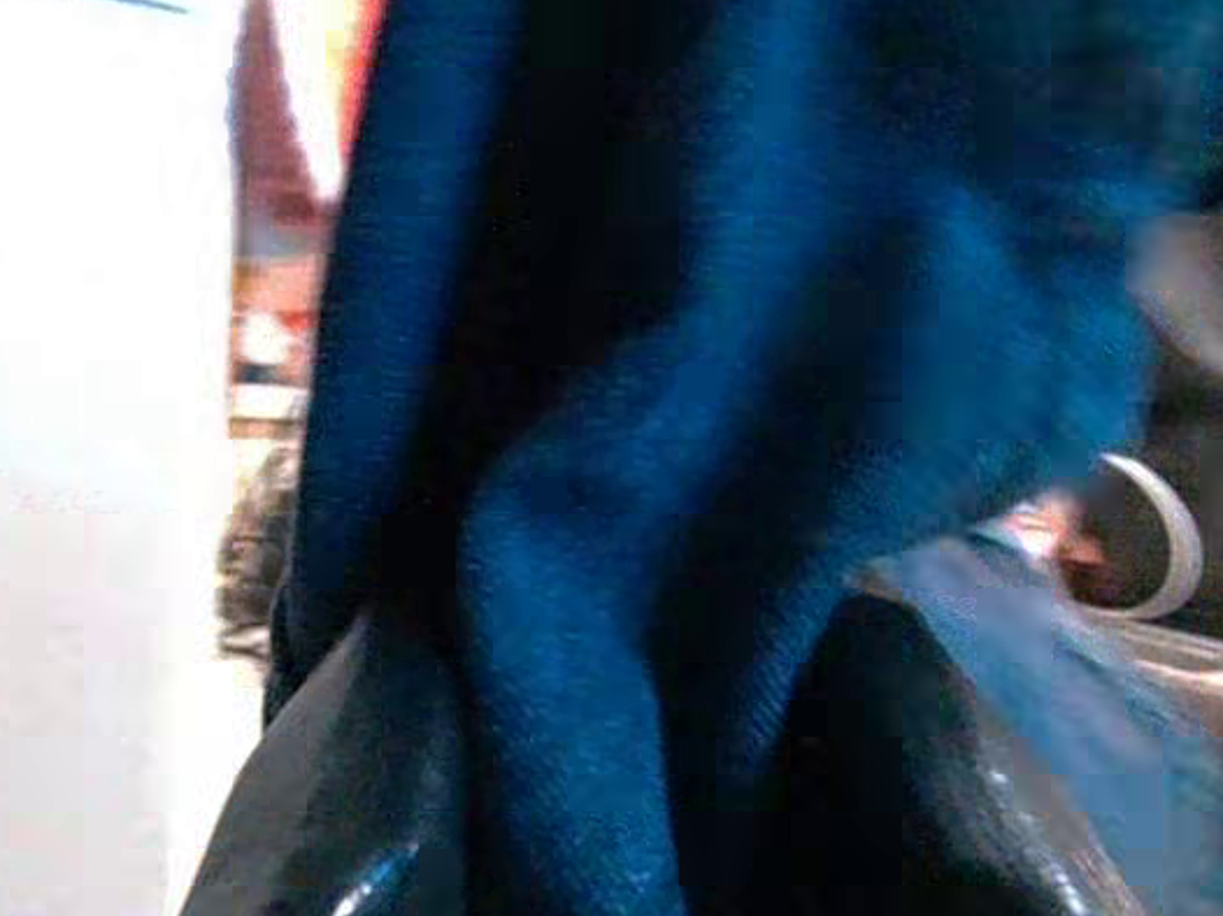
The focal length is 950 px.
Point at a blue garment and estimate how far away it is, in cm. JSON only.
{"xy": [724, 296], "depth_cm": 7.2}
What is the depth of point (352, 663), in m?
0.072
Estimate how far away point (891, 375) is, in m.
0.071
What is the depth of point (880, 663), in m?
0.068
